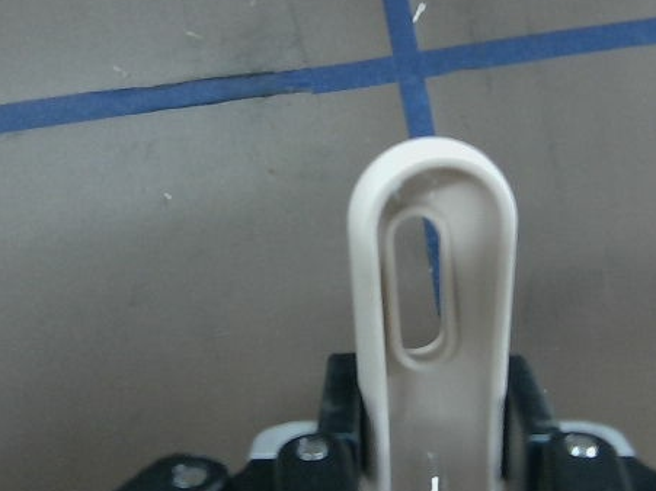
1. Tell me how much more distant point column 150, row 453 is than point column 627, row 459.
0.151 metres
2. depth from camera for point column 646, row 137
0.254 metres
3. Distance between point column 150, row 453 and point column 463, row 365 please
0.152 metres
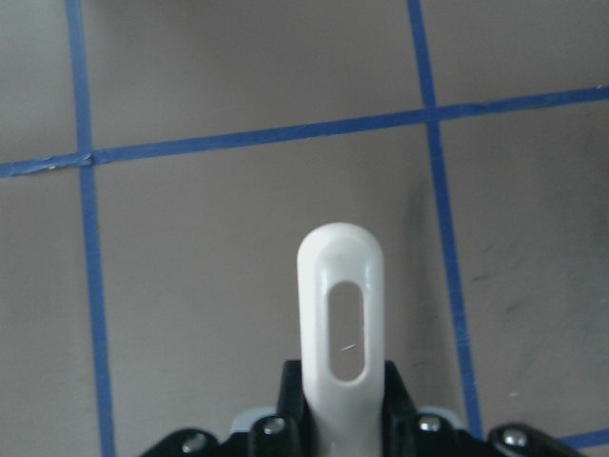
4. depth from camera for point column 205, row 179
0.307 metres
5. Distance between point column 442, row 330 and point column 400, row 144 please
0.133 metres
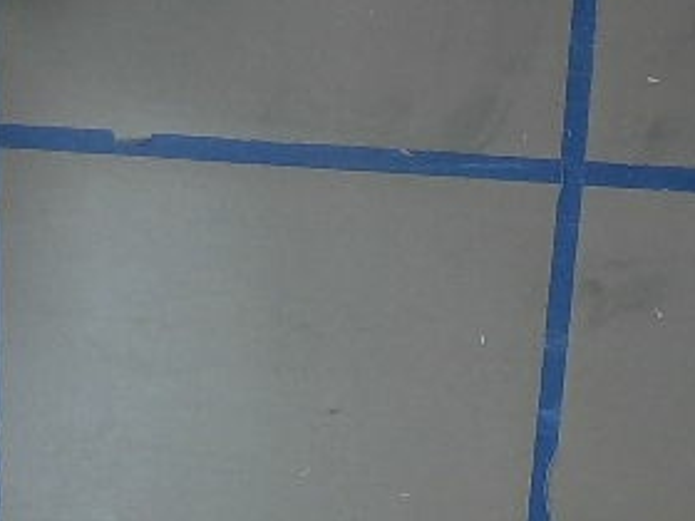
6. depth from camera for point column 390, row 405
0.494 metres
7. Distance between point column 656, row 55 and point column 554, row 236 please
0.083 metres
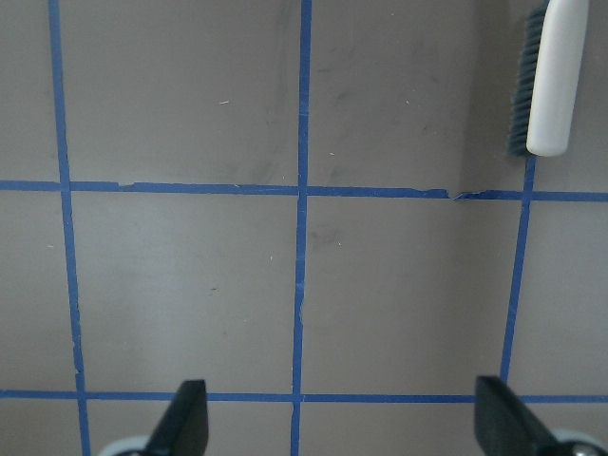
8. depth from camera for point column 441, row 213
0.467 metres
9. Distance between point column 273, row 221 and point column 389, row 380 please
0.227 metres
